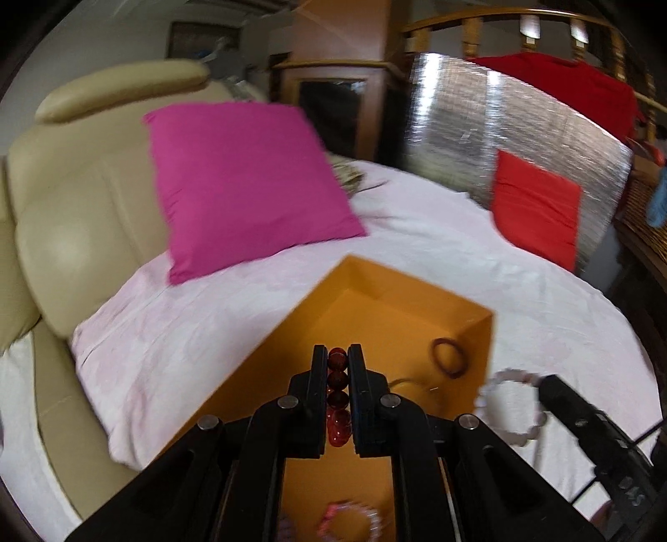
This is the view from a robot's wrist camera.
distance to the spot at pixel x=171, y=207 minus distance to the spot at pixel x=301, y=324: 6 cm
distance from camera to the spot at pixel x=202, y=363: 26 cm
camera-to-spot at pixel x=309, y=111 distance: 82 cm
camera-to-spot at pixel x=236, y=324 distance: 31 cm
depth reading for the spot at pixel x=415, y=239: 55 cm
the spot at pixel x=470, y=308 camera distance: 27 cm
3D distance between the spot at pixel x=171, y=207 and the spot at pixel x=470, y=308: 45 cm
